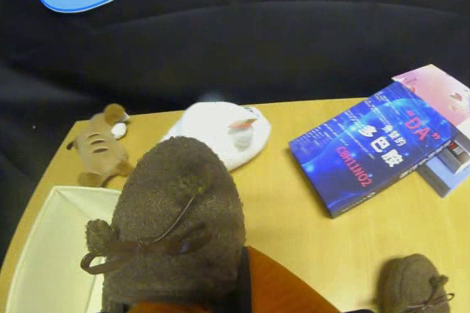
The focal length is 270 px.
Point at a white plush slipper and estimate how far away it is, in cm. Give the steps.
Position in the image: (230, 132)
Edges: (183, 111), (263, 149)
Span in pixels = sqrt((263 - 183)^2 + (149 - 111)^2) = 89 px
Actual span ≈ 15.5 cm
Distance from the camera = focal length * actual span / span in pixels = 270 * 15.5 / 89 = 47.0 cm
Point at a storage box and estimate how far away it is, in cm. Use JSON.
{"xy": [51, 279], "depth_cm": 27.1}
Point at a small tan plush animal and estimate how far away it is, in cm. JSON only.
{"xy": [101, 146], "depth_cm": 53.7}
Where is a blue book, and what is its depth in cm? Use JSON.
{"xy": [370, 150], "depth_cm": 40.2}
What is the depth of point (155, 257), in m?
0.107
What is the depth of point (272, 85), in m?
0.677
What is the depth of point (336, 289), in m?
0.309
